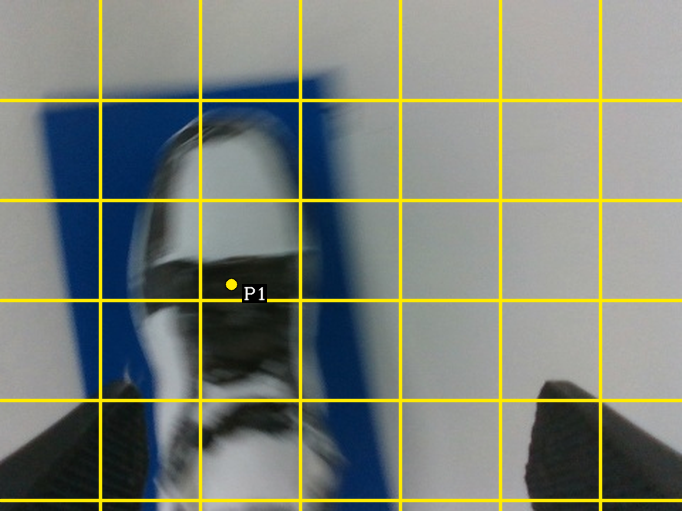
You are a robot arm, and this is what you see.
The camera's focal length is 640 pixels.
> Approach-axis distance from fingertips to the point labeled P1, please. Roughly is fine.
About 6 cm.
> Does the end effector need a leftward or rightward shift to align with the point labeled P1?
Left.
